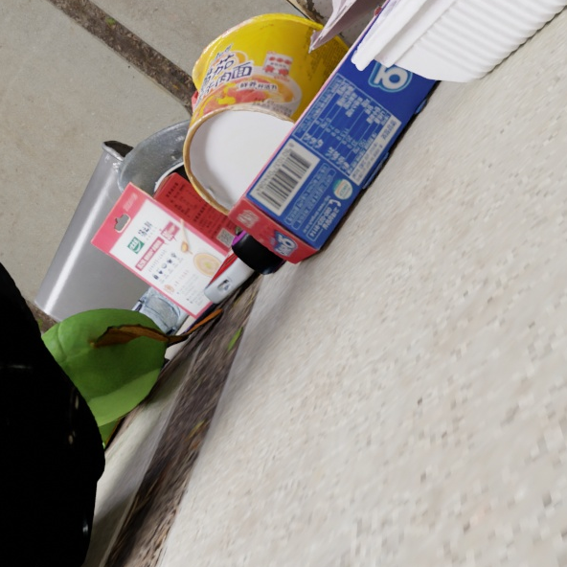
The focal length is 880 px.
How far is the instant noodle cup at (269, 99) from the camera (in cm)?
67.3
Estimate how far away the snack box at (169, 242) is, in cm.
81.2
